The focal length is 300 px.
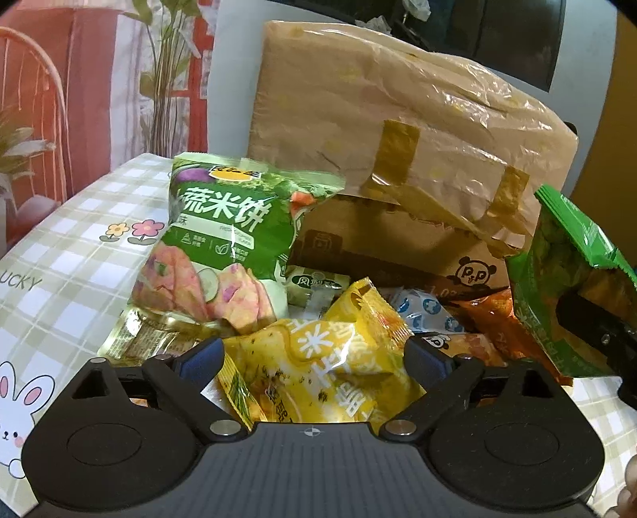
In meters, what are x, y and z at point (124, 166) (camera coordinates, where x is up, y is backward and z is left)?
(0.191, -0.449, 0.349)

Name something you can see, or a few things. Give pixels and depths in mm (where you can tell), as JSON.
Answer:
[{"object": "open cardboard box", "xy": [398, 247], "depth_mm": 265}, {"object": "green rice-cracker bag", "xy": [223, 247], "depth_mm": 178}, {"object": "yellow snack packet", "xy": [319, 371]}]

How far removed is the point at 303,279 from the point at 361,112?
0.494 feet

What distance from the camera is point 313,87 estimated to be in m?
0.19

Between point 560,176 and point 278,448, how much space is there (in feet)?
0.99

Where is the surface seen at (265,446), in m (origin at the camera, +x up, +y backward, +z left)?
(-0.037, -0.054, 0.010)

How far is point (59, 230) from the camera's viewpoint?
27.6cm

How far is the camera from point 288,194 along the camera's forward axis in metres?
0.20

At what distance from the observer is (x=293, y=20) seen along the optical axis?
93.9 cm

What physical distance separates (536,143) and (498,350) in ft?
0.60

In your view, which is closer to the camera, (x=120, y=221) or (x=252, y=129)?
(x=252, y=129)

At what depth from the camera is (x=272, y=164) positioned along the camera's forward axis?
0.23 meters

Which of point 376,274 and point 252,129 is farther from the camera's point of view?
point 376,274

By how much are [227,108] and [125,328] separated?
3.538 feet

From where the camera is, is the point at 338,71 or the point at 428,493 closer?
the point at 428,493

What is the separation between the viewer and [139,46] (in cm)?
37.9

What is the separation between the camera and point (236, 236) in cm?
18.0

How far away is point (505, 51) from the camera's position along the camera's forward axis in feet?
3.17
